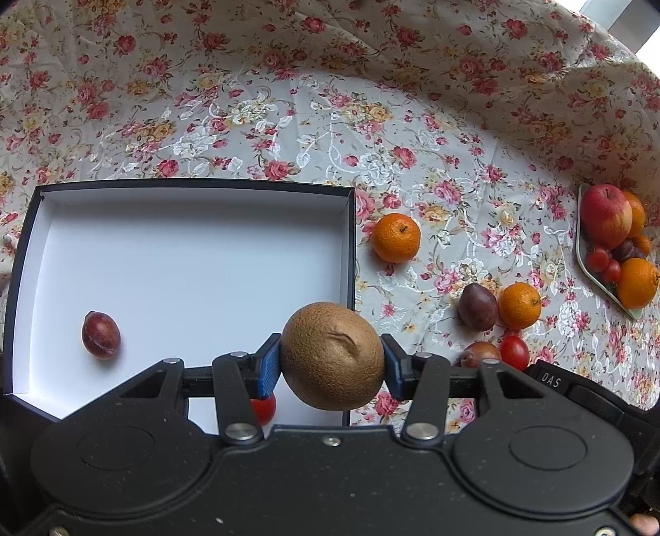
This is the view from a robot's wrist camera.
At what distance from the camera does the surface at column 116, row 183 appear?
0.210 m
what is distance between the surface at column 554, row 356 and the surface at column 116, row 183
0.453 m
The surface at column 440, row 247 is further than the surface at column 225, row 386 by how much?
0.192 m
Determine whether the surface at column 450, row 100 or the surface at column 293, row 251 is closer to the camera.
The surface at column 293, row 251
Is the surface at column 470, row 346 less than 0.4 m out from the lens?
Yes
What's the depth to the surface at column 554, row 356?
0.254 m
